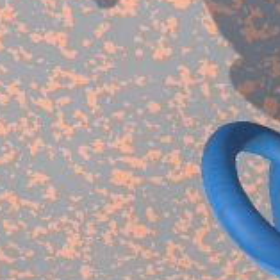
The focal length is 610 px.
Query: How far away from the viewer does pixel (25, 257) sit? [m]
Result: about 0.269 m
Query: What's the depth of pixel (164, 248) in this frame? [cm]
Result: about 25.9 cm
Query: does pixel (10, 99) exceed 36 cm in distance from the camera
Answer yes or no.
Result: no
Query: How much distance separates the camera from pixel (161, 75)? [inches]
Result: about 8.6 in
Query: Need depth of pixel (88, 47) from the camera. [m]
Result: about 0.216 m
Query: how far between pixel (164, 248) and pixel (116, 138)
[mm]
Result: about 57 mm
